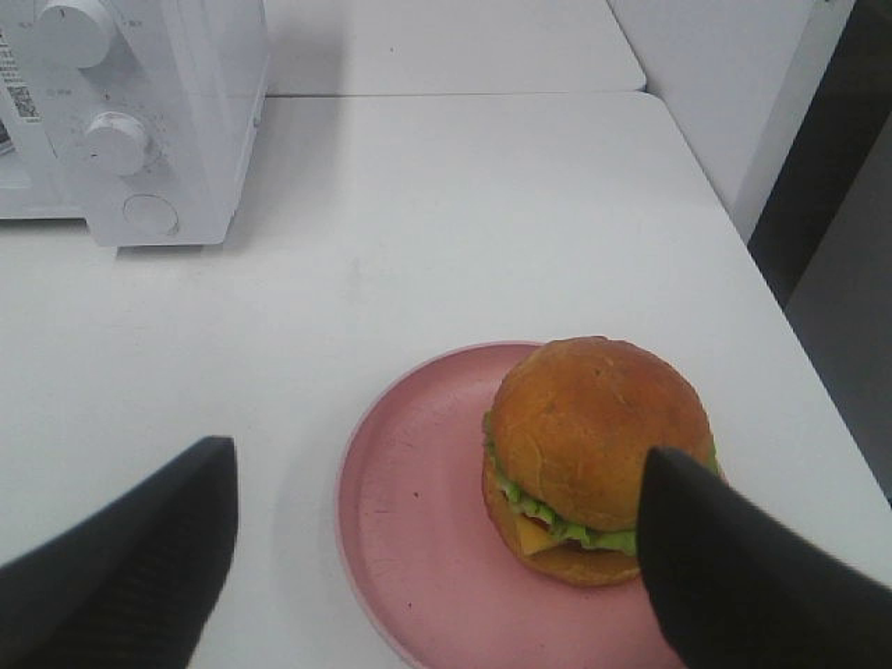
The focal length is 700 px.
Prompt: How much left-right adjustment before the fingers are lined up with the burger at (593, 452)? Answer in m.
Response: right by 0.066

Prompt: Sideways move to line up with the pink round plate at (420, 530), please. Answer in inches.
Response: left by 0.4

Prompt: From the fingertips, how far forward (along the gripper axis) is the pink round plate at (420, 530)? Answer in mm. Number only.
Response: 202

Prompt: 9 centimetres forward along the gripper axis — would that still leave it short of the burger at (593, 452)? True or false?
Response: true

